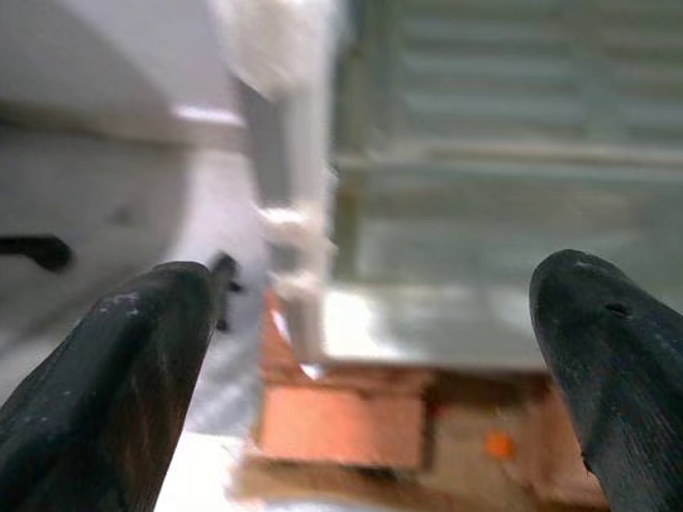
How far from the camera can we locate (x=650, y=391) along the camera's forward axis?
6.3cm

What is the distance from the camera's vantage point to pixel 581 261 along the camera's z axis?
91 mm

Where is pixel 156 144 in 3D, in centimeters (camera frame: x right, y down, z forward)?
(-31.3, -18.8, 87.5)

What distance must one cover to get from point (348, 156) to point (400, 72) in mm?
64

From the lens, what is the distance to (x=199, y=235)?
824 mm

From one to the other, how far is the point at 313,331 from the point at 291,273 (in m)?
0.142

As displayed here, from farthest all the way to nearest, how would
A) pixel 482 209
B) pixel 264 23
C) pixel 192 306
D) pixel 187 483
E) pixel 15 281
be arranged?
pixel 15 281 → pixel 187 483 → pixel 482 209 → pixel 264 23 → pixel 192 306

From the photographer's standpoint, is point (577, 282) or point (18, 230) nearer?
point (577, 282)

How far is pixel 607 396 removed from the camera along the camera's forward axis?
0.073 m

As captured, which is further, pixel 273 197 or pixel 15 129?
pixel 15 129

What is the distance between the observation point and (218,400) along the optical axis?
0.720 meters

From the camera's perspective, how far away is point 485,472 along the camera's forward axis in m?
0.664

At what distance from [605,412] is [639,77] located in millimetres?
338

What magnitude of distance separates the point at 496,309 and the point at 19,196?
76.5 cm

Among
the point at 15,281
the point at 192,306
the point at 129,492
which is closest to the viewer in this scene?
the point at 129,492

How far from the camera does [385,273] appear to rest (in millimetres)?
508

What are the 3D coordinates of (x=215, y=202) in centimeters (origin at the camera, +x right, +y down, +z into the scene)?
(-20.5, -8.6, 84.3)

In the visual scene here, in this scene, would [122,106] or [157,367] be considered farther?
[122,106]

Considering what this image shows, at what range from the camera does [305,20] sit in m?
0.154

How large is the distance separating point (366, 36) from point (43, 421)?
1.089ft

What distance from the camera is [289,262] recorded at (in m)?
0.289

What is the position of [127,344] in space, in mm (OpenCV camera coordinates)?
(-27, 11, 65)

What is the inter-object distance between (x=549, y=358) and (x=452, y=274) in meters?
0.424
